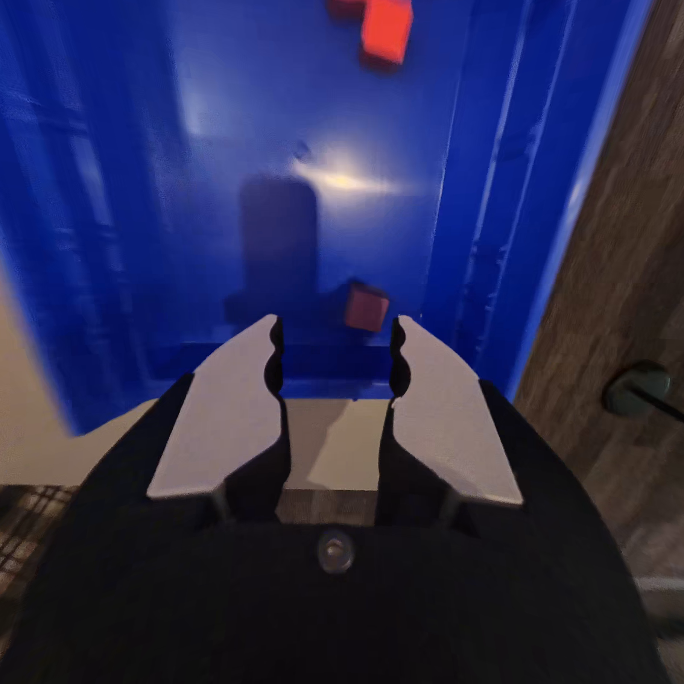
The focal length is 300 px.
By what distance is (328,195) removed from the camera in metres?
0.20

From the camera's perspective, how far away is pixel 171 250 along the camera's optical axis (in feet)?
0.66

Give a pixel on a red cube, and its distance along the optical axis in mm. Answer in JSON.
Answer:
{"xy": [367, 308], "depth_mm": 206}

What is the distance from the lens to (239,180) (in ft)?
0.62

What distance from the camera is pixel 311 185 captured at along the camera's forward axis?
0.632ft

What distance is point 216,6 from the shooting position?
15.4 centimetres

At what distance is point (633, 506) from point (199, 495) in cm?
222.9

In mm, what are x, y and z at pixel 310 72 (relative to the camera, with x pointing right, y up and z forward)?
(-18, 151, 168)

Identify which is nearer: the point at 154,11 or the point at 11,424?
the point at 154,11

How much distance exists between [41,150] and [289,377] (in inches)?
6.13

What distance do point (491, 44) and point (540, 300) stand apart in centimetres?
12.9

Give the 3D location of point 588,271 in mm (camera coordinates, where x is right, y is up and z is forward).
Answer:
(812, 235, 1016)

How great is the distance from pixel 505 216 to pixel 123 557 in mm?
177

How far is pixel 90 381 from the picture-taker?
14.7 centimetres

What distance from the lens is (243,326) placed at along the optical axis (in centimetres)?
23.0

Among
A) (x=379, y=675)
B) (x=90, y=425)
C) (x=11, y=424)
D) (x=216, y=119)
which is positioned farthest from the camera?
(x=11, y=424)

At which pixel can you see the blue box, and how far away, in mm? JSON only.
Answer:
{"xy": [210, 175], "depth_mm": 186}

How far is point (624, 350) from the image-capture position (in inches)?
45.29

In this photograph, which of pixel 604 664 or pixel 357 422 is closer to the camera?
pixel 604 664
